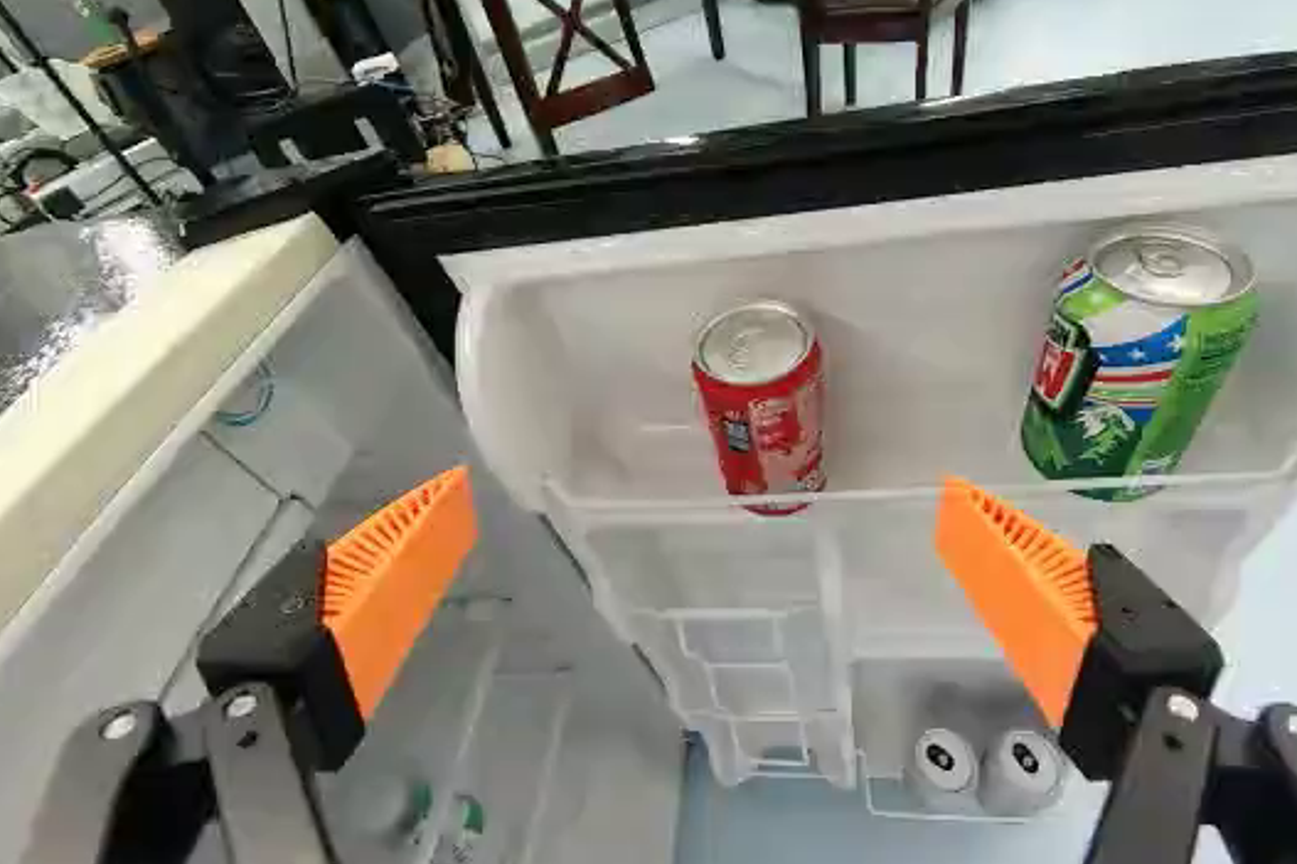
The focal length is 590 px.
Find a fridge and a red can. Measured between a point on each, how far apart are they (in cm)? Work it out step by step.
Fridge: pixel (505, 318), depth ≈ 27.8 cm
Red can: pixel (756, 355), depth ≈ 25.2 cm
Offset across the image ≈ 11.8 cm
Depth offset = 27.8 - 25.2 = 2.6 cm
Distance = √(offset across the image² + depth offset²) = √(11.8² + 2.6²) = 12.1 cm
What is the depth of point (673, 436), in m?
0.346
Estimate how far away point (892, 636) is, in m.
0.419
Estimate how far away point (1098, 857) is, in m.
0.081
